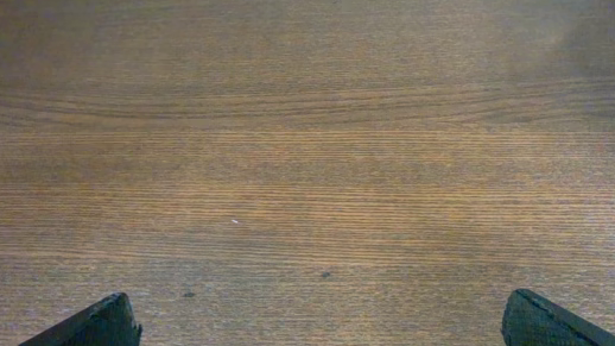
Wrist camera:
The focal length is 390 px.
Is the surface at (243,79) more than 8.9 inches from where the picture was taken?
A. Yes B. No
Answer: A
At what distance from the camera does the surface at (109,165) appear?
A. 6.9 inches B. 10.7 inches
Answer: B
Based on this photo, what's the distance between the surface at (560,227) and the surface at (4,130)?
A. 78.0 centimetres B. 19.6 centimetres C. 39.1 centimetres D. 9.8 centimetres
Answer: C
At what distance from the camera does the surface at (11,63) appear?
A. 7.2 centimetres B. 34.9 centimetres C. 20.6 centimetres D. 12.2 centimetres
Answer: B
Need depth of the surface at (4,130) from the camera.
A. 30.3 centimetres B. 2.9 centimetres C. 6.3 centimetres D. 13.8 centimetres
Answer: A
